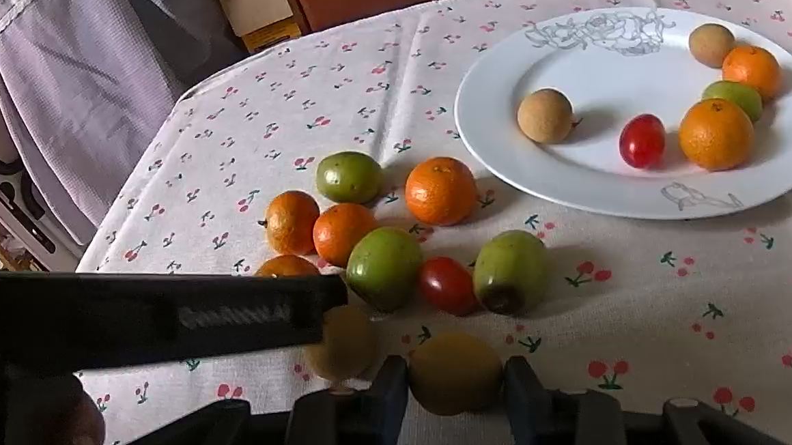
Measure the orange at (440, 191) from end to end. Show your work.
Physical size ≈ 3.2 cm
Edge pixels: (405, 191), (476, 191)
Size in pixels = 476 − 405 = 71 px
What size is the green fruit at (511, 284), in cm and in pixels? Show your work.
Physical size ≈ 3.0 cm
Edge pixels: (508, 231), (514, 314)
Size in pixels = √((514 − 508)² + (314 − 231)²) = 83 px
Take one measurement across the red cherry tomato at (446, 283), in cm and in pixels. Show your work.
Physical size ≈ 2.2 cm
Edge pixels: (440, 256), (453, 314)
Size in pixels = √((453 − 440)² + (314 − 256)²) = 59 px
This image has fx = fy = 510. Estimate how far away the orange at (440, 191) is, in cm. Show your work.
Depth = focal length × physical size ÷ size in pixels = 510 × 3.2 ÷ 71 = 23.0 cm
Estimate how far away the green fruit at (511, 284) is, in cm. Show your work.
Depth = focal length × physical size ÷ size in pixels = 510 × 3.0 ÷ 83 = 18.4 cm
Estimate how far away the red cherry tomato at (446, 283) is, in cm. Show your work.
Depth = focal length × physical size ÷ size in pixels = 510 × 2.2 ÷ 59 = 19.0 cm
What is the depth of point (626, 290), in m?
0.181
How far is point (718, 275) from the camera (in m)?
0.173
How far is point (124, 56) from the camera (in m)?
0.486
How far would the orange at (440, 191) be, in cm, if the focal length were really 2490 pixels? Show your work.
Depth = focal length × physical size ÷ size in pixels = 2490 × 3.2 ÷ 71 = 112.2 cm
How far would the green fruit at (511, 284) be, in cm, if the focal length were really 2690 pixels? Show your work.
Depth = focal length × physical size ÷ size in pixels = 2690 × 3.0 ÷ 83 = 97.2 cm
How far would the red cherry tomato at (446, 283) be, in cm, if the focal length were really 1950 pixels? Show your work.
Depth = focal length × physical size ÷ size in pixels = 1950 × 2.2 ÷ 59 = 72.7 cm
